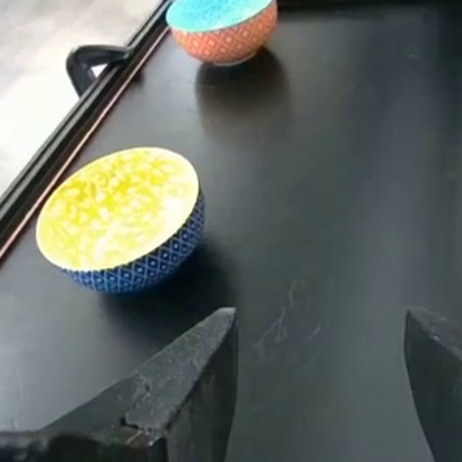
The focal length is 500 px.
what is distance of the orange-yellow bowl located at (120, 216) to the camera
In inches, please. ~16.1 inches
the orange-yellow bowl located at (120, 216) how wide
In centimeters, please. ~11.6 centimeters
